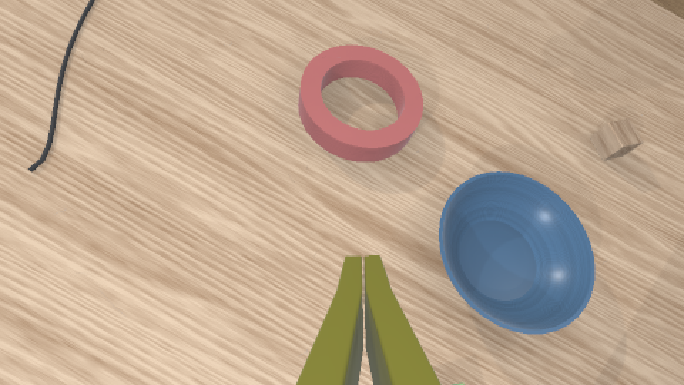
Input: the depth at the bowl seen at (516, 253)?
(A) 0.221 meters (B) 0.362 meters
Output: B
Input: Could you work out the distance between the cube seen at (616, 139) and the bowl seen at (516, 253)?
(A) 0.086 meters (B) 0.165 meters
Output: B
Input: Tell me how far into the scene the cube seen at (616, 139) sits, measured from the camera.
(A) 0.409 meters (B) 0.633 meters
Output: A
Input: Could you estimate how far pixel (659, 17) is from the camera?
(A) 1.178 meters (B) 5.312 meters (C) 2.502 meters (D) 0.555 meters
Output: D
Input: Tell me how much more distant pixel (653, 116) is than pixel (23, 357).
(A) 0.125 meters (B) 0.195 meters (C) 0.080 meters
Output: B
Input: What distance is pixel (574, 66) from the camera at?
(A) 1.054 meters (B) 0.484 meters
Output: B
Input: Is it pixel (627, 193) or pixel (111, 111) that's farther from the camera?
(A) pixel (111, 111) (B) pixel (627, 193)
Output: B
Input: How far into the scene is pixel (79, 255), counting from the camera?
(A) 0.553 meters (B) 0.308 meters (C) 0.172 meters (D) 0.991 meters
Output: B
